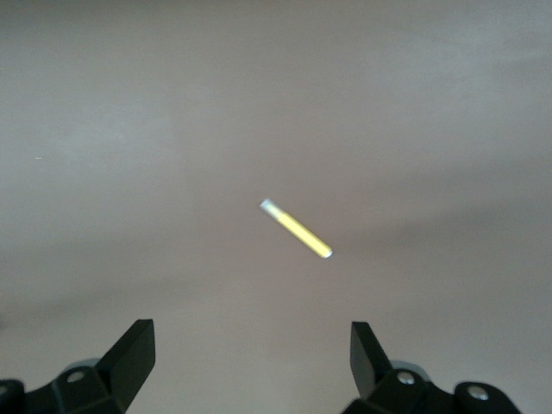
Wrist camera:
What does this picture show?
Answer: A slim yellow stick-like object with a pale end lies on a plain greyish surface, with two black gripper jaws at the bottom edge.
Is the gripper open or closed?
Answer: Open, jaws apart
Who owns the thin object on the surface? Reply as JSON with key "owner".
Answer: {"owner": "can't tell from the photo"}
What's the depth of pixel (221,329) in this frame? Reply in plain English.
Answer: Seen from the camera, pixel (221,329) lies at a depth of 55.4 centimeters.
